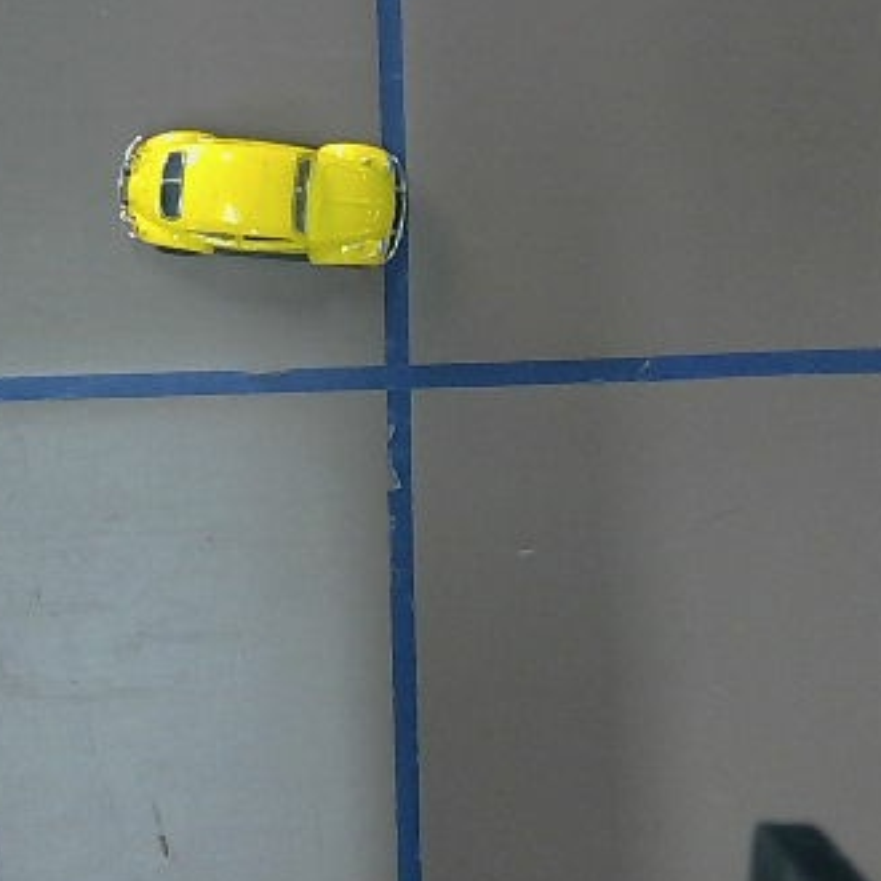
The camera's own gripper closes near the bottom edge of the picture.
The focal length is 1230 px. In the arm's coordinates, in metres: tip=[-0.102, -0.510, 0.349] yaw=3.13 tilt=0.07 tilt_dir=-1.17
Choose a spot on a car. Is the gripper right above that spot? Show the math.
Car: pixel (265, 201)
Going straight down, the gripper lands at: (320, 508)
Offset right in the picture ~ -0.020 m
Offset up in the picture ~ 0.122 m
Picture right, in the arm's axes = (cos(yaw), sin(yaw)) = (cos(3.13), sin(3.13)) = (-1.000, 0.012)
Picture up, in the arm's axes = (-sin(yaw), cos(yaw)) = (-0.012, -1.000)
Move = offset right * picture right + offset up * picture up = -0.020 * (-1.000, 0.012) + 0.122 * (-0.012, -1.000) = (0.019, -0.122) m
Goal = tip + move = (-0.102, -0.510) + (0.019, -0.122) = (-0.083, -0.632) m
Length of the move = sqrt(0.019**2 + (-0.122)**2) = 0.123 m
Lined up (within 0.02 m)? 0.123 >= 0.02, so no
